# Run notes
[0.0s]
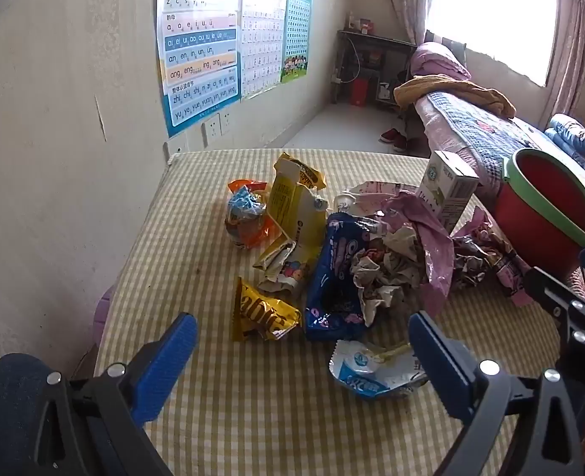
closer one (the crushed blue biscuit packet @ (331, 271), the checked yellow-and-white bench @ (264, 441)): the checked yellow-and-white bench
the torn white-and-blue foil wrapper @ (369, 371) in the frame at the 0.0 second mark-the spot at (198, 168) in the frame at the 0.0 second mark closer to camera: the torn white-and-blue foil wrapper @ (369, 371) in the frame at the 0.0 second mark
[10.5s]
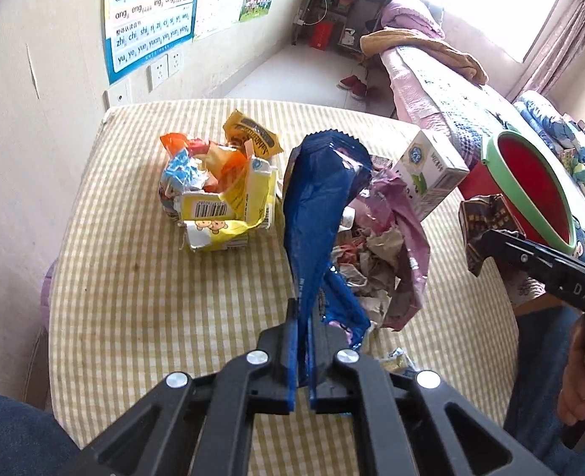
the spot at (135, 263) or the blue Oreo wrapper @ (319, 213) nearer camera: the blue Oreo wrapper @ (319, 213)
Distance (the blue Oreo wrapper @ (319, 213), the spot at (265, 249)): 13 cm
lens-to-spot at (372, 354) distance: 20 cm
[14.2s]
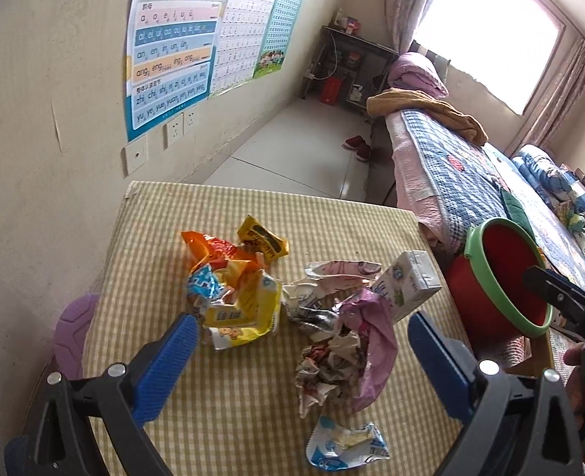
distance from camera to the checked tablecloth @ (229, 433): 20 cm
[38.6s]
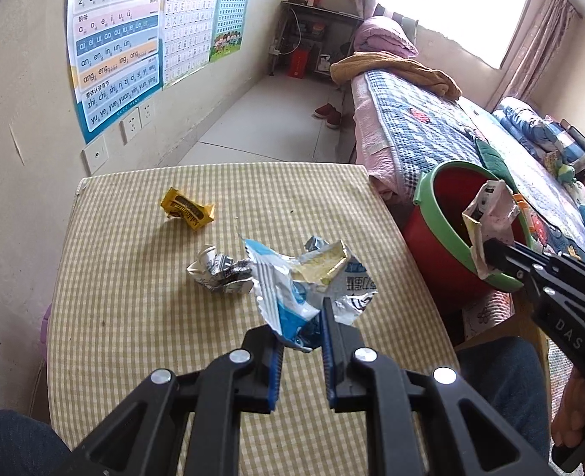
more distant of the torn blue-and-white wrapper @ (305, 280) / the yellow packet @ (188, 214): the yellow packet
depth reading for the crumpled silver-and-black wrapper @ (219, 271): 27 cm
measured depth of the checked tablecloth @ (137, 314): 26 cm
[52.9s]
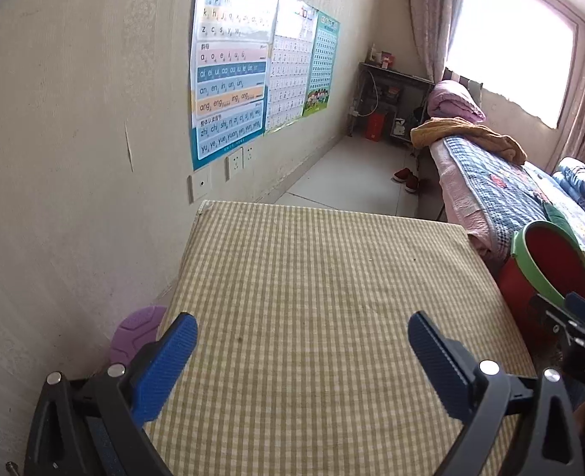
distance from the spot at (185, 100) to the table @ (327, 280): 53 cm
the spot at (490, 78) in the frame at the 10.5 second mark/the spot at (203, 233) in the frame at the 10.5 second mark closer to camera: the spot at (203, 233) in the frame at the 10.5 second mark
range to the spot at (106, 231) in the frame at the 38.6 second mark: 31 cm
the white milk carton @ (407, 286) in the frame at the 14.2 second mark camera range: 26 cm
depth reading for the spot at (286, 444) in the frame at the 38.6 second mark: 20 cm
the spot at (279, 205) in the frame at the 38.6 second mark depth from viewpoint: 40 cm
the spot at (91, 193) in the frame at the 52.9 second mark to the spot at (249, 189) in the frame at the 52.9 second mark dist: 68 cm
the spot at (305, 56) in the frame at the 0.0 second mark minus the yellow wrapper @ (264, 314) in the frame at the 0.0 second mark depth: 111 cm
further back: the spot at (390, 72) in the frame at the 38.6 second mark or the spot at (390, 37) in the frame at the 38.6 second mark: the spot at (390, 37) in the frame at the 38.6 second mark
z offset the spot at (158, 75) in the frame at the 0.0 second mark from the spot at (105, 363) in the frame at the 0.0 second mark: 32 cm
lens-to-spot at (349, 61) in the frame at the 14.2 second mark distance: 199 cm
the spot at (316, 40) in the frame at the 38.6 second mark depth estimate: 188 cm
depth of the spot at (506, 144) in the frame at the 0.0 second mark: 57 cm
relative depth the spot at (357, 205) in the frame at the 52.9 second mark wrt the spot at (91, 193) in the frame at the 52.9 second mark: 97 cm
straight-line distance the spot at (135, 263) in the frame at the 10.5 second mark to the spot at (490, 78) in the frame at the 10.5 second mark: 324 cm
